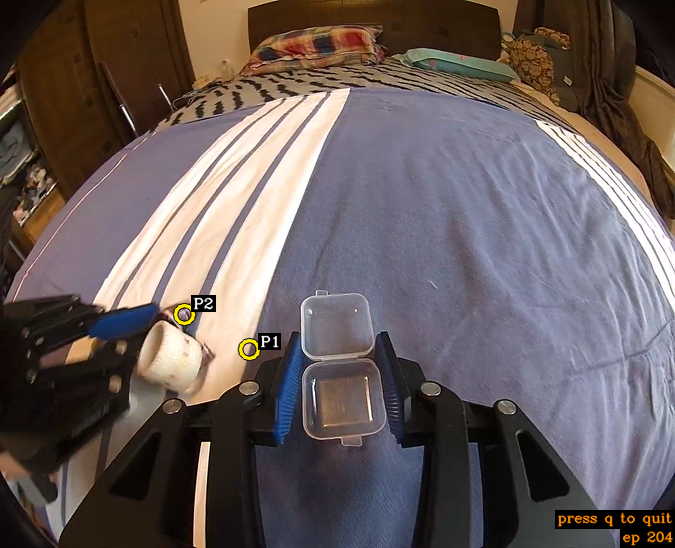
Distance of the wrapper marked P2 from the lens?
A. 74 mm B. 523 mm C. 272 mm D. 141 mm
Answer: D. 141 mm
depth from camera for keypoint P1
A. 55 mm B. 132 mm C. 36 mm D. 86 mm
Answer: B. 132 mm
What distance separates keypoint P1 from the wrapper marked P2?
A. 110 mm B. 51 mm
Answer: B. 51 mm
